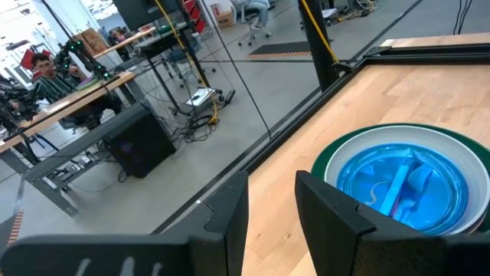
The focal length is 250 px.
depth from camera for the dark green plate seen at <477, 148>
Tell me briefly.
About 13.8 inches from the camera.
how far is the dark green plate seen at <477, 148> off the gripper centerline, left or right? Tell me briefly.
12.5 inches right or so.
